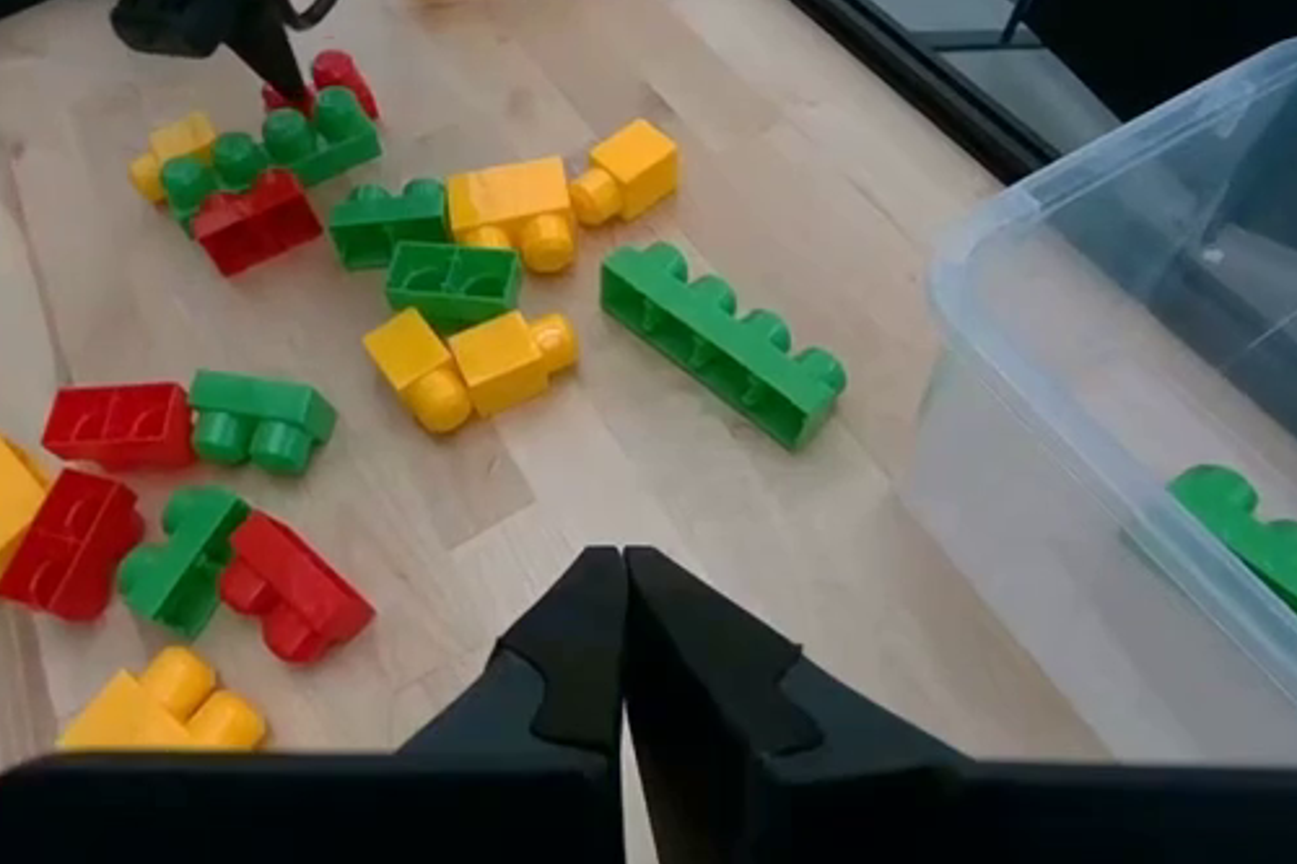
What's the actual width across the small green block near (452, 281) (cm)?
4.2
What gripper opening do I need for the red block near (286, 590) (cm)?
3.8
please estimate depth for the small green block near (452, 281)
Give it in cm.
41.6
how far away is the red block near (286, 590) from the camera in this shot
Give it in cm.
35.2
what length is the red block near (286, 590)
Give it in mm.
66
